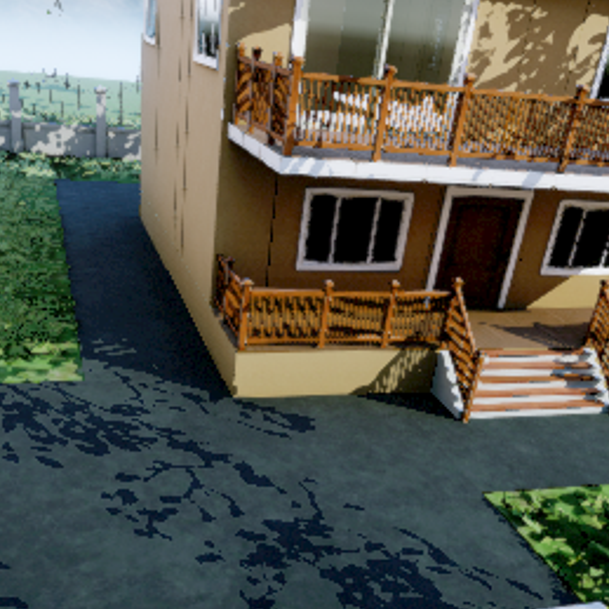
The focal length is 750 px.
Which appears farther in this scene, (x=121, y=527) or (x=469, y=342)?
(x=469, y=342)

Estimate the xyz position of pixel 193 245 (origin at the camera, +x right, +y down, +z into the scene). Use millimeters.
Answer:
(-2151, -987, 14834)

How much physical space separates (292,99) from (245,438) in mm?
4473

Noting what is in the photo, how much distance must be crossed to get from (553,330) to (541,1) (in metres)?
5.40

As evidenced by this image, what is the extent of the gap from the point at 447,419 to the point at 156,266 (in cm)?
877

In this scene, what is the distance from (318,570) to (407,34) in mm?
15431

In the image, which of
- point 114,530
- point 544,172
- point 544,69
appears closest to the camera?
point 114,530

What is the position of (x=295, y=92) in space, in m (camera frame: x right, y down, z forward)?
(-0.15, -2.41, 9.76)

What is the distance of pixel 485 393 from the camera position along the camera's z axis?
41.0ft

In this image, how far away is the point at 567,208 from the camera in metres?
15.1

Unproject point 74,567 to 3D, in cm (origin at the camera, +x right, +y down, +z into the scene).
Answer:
(-246, 281, 750)

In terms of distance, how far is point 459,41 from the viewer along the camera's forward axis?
1333cm

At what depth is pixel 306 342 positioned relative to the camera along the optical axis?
12.4 metres

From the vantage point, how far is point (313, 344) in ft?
40.4

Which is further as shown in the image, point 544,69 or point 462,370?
point 544,69

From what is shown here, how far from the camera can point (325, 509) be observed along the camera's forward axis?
9178mm

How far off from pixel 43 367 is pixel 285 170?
17.4 ft

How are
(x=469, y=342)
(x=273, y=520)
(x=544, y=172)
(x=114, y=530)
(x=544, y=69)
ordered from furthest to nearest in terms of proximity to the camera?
(x=544, y=69) > (x=469, y=342) > (x=544, y=172) > (x=273, y=520) > (x=114, y=530)

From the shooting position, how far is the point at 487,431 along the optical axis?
38.9 ft

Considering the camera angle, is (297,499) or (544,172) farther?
(544,172)

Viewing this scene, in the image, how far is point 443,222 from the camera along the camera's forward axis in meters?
14.3

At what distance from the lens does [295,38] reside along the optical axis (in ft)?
40.9

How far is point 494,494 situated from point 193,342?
249 inches
